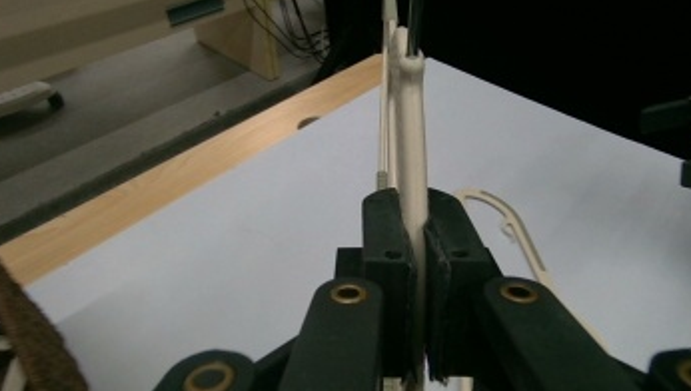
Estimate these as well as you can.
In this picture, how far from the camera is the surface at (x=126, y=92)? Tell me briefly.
The depth of the surface at (x=126, y=92) is 1.79 meters.
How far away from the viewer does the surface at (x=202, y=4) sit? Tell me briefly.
Relative to the camera, the surface at (x=202, y=4) sits at a depth of 1.49 meters.
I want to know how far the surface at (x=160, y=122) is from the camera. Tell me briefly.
The distance between the lens and the surface at (x=160, y=122) is 1.64 meters.
